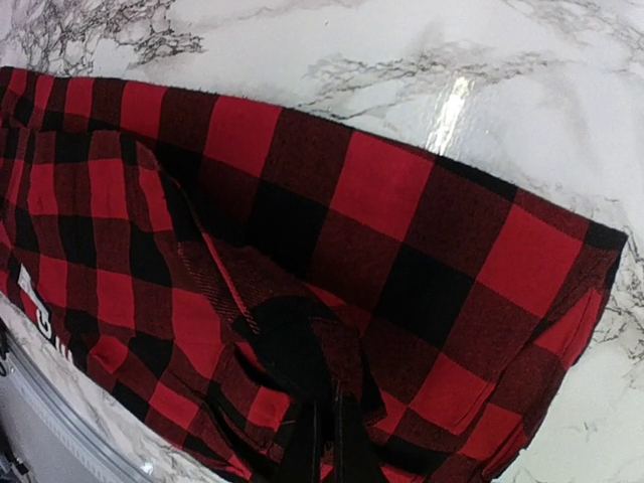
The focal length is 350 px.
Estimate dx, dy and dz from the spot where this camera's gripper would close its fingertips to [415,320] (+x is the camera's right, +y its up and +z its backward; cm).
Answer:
(4.7, 1.3, -6.5)

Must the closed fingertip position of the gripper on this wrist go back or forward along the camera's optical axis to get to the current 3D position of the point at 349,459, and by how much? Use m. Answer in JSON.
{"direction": "back", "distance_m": 0.030}

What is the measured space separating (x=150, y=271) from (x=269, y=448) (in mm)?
134

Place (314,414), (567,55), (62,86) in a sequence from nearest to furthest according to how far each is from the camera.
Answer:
(314,414) → (567,55) → (62,86)

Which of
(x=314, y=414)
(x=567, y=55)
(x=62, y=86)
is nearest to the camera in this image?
(x=314, y=414)

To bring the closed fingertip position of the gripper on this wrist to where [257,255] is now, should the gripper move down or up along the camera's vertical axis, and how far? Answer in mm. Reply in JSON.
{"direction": "up", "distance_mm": 45}

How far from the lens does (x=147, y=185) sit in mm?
184

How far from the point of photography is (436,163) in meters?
0.144

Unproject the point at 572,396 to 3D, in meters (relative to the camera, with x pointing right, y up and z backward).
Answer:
(0.142, -0.087, -0.140)

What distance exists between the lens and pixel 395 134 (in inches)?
6.17

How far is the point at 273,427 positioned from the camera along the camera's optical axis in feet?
0.600

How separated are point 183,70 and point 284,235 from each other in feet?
0.411

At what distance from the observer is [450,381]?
0.498ft

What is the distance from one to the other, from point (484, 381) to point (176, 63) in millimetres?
254

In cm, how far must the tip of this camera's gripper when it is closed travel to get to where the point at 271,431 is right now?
11.3

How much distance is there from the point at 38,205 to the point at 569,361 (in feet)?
1.167

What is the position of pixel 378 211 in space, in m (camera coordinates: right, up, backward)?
(0.030, 0.012, -0.158)

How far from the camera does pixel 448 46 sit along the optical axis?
5.57 inches

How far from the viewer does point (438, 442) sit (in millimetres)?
158

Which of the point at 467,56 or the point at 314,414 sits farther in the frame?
the point at 467,56

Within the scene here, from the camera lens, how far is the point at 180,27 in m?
0.189

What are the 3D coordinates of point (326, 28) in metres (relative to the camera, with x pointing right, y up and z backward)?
(0.007, 0.110, -0.160)

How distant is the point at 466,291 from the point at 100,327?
25.2cm

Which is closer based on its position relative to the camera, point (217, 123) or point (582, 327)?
point (582, 327)

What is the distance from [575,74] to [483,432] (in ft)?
0.621

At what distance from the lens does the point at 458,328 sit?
0.150 metres

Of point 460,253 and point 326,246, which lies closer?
point 460,253
